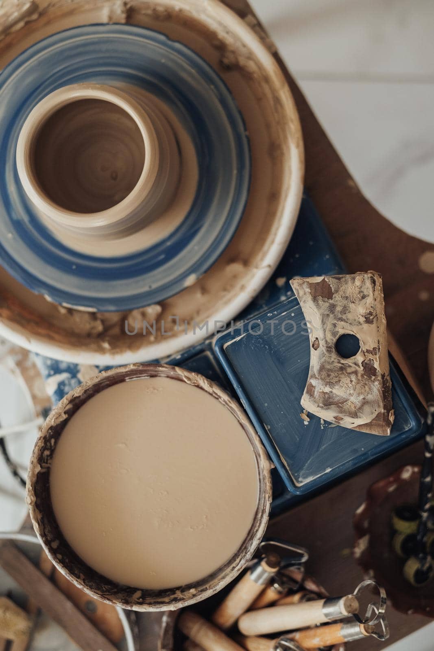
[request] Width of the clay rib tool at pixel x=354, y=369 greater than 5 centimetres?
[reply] yes
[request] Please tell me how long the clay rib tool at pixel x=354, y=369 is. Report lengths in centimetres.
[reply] I'd guess 13.7 centimetres.
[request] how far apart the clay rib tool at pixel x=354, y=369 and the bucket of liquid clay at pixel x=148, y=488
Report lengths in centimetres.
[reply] Close to 23.7 centimetres.
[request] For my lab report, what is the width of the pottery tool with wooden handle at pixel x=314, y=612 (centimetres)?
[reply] The pottery tool with wooden handle at pixel x=314, y=612: about 2.3 centimetres.
